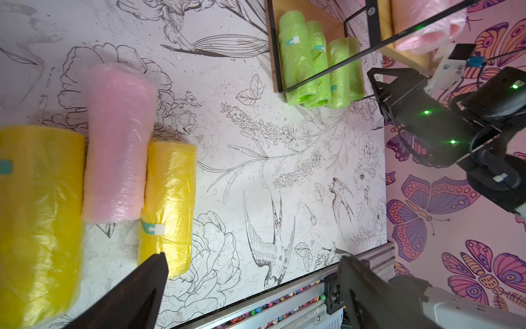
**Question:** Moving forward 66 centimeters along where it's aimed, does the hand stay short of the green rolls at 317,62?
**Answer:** Nope

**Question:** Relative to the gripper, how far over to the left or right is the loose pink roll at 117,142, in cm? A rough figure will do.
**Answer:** Left: 13 centimeters

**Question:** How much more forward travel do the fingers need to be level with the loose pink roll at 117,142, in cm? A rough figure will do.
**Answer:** 10 centimeters

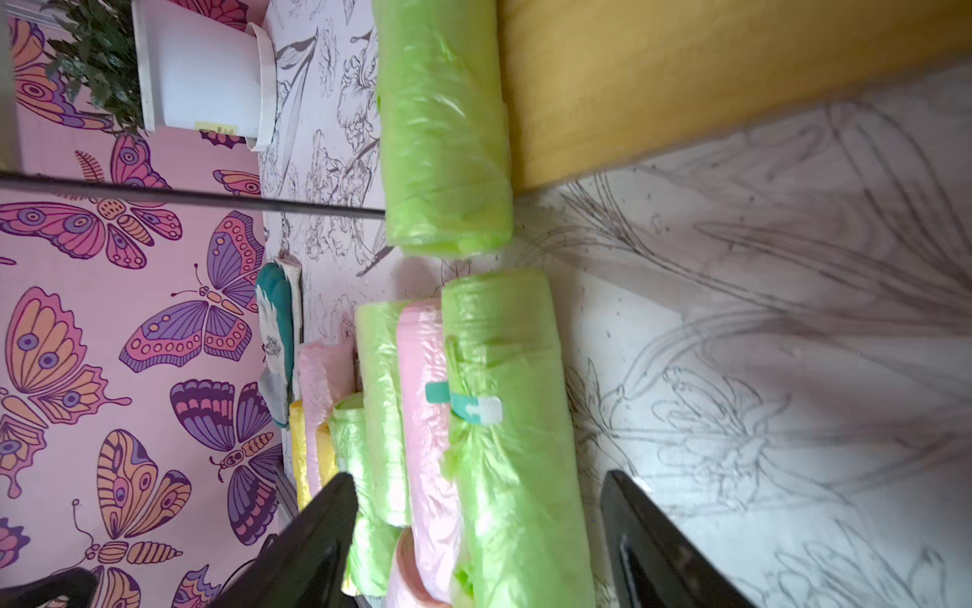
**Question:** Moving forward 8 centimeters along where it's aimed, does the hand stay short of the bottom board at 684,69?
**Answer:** Nope

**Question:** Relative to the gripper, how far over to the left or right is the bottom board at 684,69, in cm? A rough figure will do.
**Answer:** Right: 6 centimeters

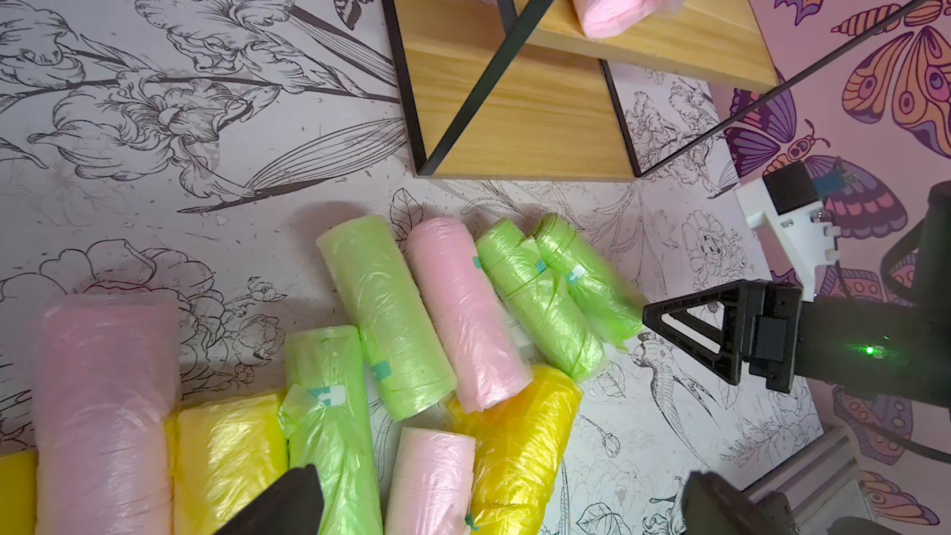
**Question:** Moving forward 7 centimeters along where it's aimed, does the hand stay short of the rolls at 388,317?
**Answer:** Yep

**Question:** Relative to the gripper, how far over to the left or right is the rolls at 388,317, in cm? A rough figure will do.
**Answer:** Left: 8 centimeters

